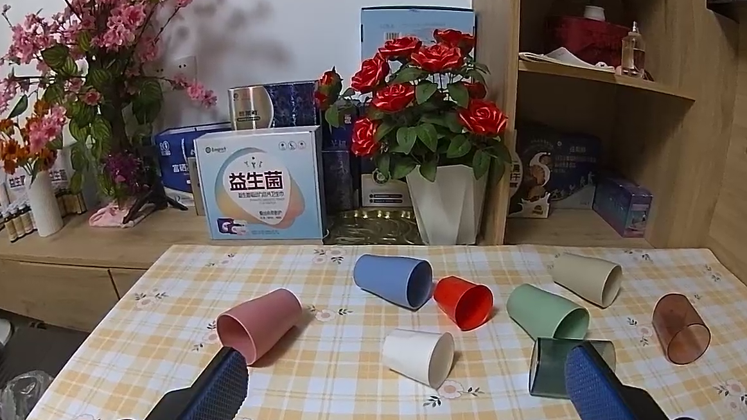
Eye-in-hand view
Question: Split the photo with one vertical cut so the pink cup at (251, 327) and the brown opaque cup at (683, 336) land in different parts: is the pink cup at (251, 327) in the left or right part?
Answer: left

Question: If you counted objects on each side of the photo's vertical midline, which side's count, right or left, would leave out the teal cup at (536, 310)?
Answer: left

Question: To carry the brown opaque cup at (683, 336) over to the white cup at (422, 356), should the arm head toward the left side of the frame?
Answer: yes

